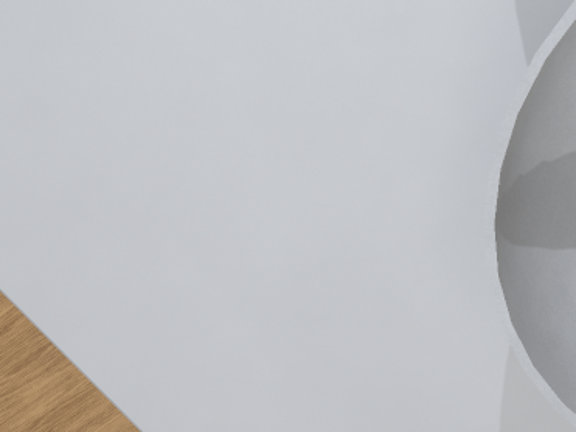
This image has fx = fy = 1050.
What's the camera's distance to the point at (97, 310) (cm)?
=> Its depth is about 35.3 cm.
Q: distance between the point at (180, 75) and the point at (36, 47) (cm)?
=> About 4.3 cm apart.
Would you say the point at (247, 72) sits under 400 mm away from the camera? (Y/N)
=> Y
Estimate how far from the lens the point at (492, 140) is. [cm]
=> Approximately 31.7 cm.
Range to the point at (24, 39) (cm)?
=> About 31.8 cm from the camera.
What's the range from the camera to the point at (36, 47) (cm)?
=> I'd say 31.8 cm.
